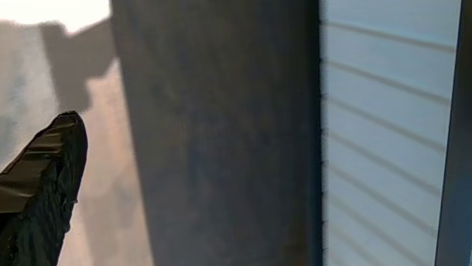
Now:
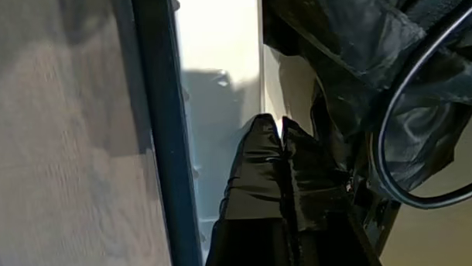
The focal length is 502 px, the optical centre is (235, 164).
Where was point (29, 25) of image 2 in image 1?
out of view
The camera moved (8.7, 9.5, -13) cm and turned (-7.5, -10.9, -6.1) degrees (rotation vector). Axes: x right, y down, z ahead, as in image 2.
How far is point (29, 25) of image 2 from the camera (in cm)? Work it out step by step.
In image 1: out of view, so can't triangulate
Depth by eye ≈ 49.2 cm
